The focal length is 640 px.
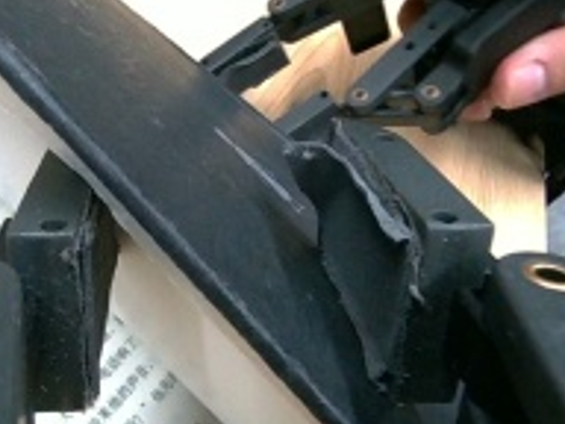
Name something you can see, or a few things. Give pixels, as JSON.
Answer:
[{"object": "cover", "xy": [142, 89]}]

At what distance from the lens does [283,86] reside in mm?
296

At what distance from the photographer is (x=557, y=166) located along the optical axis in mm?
328

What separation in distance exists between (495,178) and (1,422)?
291 mm

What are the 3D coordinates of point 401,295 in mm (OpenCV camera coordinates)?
(14, 10, 82)

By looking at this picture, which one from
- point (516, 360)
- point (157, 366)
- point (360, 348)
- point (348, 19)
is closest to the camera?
point (516, 360)

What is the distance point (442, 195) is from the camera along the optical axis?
0.276 feet

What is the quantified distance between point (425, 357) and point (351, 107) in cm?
14.2

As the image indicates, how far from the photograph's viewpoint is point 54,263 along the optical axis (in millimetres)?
74

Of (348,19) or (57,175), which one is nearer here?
(57,175)

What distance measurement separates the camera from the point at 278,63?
257 millimetres

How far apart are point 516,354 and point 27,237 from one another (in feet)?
0.18

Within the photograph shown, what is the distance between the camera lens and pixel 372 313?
90 mm

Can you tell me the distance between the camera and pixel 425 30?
0.22 meters

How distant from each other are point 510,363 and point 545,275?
1.3 cm

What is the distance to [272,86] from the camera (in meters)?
0.29

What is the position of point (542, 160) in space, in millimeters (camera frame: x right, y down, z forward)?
(126, -26, 340)

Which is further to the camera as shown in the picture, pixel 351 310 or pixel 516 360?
pixel 351 310
